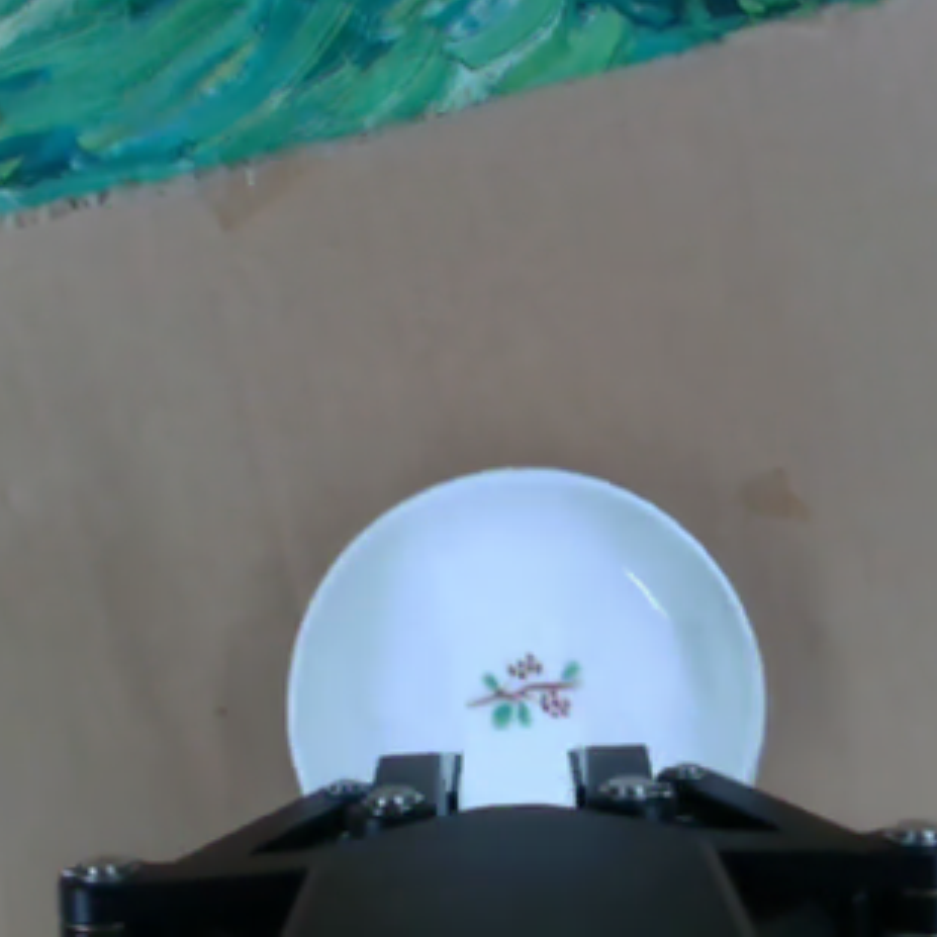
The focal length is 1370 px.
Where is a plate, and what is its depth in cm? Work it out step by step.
Pixel: (523, 632)
Edge pixels: (298, 639), (753, 639)
Size in the image = 753 - 298 = 455 px
Actual size: about 10.2 cm
Depth = focal length * actual size / size in the image = 1370 * 10.2 / 455 = 30.7 cm
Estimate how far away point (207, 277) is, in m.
0.32
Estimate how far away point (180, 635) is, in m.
0.32
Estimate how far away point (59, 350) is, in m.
0.32
